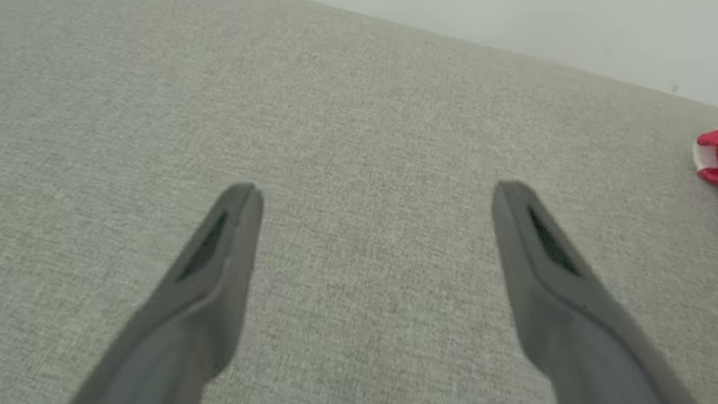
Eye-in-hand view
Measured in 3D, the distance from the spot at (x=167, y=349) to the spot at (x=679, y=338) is two hundred twelve millimetres.
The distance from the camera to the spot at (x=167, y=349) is seventy-three millimetres.
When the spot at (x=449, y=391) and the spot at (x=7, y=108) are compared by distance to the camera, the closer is the spot at (x=449, y=391).
